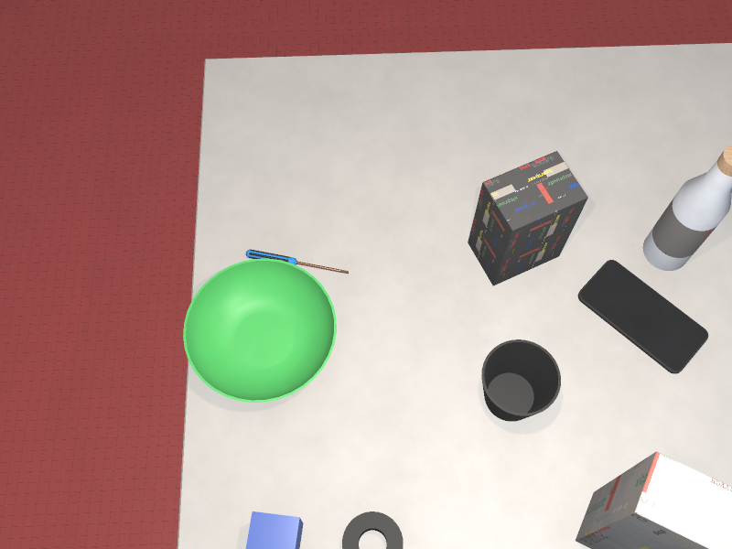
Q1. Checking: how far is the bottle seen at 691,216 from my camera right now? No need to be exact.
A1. 37 in.

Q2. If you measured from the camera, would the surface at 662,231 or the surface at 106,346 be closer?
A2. The surface at 662,231.

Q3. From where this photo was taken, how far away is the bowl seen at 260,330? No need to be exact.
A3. 41 in.

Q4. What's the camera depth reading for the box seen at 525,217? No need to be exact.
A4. 36 in.

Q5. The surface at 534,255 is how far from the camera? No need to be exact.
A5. 40 in.

